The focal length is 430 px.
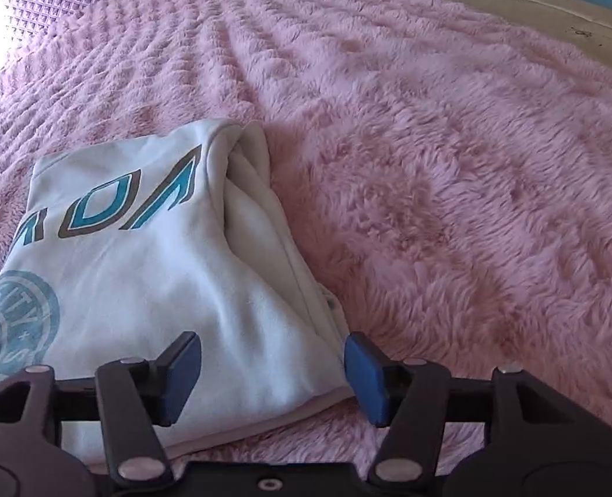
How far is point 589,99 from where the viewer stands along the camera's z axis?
249 mm

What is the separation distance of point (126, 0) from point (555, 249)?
1.739 metres

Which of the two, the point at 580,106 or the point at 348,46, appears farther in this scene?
the point at 348,46

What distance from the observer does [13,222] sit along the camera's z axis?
0.391 meters

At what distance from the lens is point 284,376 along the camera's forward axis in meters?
0.177

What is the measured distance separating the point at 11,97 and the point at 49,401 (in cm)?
149.9

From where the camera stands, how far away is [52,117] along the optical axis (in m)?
0.693

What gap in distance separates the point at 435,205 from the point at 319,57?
0.282 m

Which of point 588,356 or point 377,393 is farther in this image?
point 588,356

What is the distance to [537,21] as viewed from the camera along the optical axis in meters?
0.583

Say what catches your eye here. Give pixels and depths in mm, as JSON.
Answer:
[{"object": "blanket", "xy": [502, 158], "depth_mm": 229}]

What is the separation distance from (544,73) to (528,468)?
0.336 m

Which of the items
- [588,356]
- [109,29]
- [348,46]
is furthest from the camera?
[109,29]

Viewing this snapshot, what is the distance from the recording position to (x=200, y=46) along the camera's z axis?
2.337 ft

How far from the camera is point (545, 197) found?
0.654ft

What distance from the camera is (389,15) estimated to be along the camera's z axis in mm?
520

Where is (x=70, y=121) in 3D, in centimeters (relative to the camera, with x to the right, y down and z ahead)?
(-36.4, -19.8, 58.2)

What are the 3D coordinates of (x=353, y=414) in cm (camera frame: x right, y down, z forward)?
(2.0, 6.6, 16.4)
